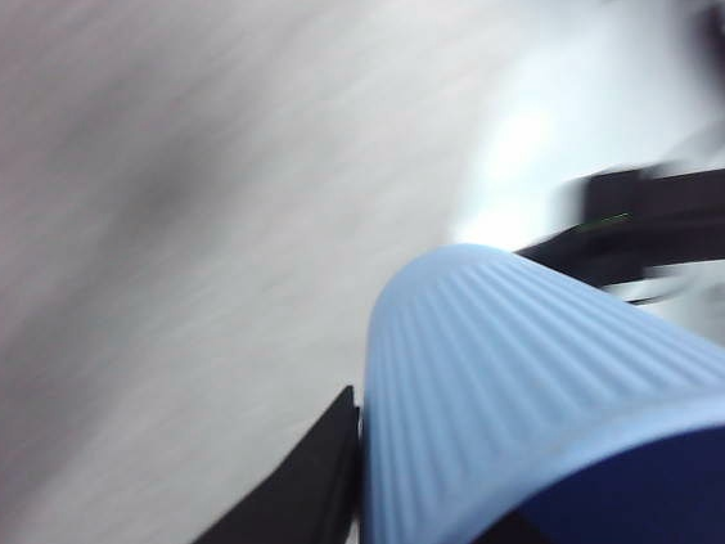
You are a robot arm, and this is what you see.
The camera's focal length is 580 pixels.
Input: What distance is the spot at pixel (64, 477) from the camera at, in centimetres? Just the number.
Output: 29.0
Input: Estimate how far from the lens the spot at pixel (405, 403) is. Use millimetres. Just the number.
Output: 92
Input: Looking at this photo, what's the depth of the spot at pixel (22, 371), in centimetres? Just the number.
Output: 29.9
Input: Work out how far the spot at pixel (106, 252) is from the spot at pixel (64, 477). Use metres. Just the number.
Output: 0.124
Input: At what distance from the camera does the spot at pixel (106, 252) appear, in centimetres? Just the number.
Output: 34.4
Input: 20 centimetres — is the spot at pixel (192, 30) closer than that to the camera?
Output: no
